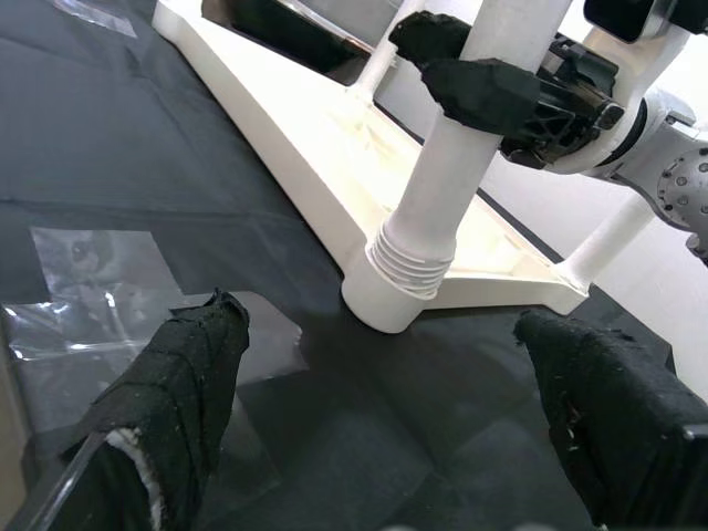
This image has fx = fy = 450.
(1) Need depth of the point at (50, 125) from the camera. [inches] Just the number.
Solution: 10.9
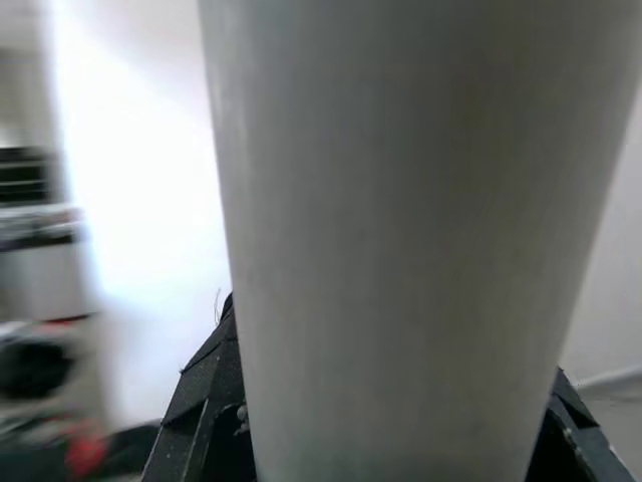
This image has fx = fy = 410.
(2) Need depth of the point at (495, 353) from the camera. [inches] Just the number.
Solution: 2.1
